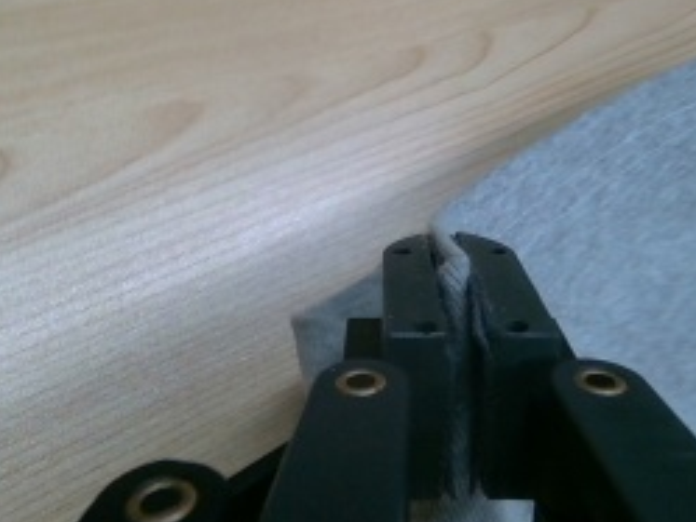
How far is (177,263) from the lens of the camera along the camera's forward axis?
0.511 feet

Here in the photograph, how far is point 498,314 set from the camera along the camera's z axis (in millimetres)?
82

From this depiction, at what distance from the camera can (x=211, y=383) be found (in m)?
0.146

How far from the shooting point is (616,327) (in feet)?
0.601

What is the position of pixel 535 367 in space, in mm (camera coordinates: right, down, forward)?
(24, 14, 77)

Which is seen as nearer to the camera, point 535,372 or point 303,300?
point 535,372

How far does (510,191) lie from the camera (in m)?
0.183

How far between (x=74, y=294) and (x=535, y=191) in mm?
133

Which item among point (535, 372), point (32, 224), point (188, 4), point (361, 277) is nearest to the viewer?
point (535, 372)

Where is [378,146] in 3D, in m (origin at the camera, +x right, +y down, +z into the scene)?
(0.010, -0.036, 0.190)

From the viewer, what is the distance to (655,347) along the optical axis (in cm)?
18.4

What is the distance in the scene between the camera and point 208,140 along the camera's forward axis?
6.80 inches

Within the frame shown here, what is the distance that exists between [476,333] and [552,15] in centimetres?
20.5

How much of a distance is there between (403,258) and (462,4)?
16.6 cm

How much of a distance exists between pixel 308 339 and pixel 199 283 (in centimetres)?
3.3

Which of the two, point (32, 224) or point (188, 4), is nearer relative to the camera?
point (32, 224)

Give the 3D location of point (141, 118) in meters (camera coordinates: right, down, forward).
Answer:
(-0.056, -0.039, 0.169)

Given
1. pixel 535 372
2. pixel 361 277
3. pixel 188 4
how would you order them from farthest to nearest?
pixel 188 4
pixel 361 277
pixel 535 372

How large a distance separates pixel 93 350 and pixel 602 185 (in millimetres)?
156

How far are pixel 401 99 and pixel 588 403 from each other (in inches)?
6.01

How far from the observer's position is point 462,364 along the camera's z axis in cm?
8.9

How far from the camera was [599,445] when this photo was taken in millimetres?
59

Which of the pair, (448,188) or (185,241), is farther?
(448,188)
